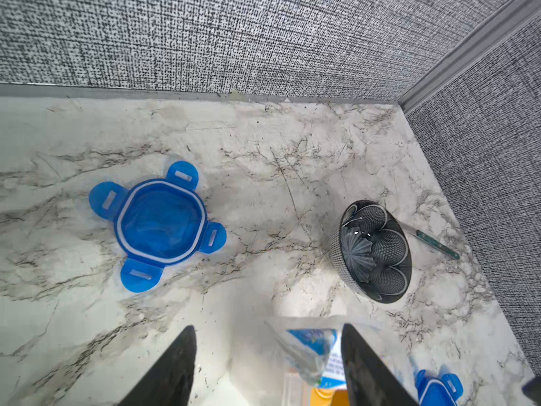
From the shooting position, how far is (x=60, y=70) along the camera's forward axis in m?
0.23

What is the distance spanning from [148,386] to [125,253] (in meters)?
0.17

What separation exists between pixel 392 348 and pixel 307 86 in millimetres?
389

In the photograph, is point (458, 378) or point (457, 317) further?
point (457, 317)

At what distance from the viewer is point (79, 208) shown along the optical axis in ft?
0.64

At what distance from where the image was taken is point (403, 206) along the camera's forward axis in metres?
0.41

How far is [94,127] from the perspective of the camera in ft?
0.72

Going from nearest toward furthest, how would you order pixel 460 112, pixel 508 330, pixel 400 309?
pixel 400 309, pixel 508 330, pixel 460 112

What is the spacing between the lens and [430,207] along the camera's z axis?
1.466 ft

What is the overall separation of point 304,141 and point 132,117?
228 mm

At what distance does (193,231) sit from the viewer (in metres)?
0.23

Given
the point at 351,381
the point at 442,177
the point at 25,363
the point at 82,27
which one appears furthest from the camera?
the point at 442,177

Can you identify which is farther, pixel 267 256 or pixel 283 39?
pixel 283 39

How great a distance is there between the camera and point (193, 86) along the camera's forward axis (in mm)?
305

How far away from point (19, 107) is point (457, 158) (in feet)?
2.37

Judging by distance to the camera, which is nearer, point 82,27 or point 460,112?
point 82,27

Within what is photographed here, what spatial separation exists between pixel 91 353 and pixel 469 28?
697mm

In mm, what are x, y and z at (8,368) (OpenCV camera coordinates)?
(-178, 105, 147)

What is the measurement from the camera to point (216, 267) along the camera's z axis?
0.23m

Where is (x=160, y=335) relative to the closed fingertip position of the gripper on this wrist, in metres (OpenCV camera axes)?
(-0.093, 0.056, 0.098)

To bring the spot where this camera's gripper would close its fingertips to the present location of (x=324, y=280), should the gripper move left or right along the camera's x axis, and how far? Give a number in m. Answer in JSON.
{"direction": "right", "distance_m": 0.070}

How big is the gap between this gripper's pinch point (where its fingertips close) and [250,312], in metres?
0.15

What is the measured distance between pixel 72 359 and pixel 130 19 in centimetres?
28.4

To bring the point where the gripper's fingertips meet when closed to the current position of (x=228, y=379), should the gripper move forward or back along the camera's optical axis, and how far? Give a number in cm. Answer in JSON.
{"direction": "forward", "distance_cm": 11.0}

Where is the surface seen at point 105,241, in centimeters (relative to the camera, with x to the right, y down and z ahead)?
(-14.6, 3.2, 19.6)

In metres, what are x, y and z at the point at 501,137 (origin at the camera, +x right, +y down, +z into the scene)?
(0.455, -0.122, 0.462)

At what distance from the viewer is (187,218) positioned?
232 millimetres
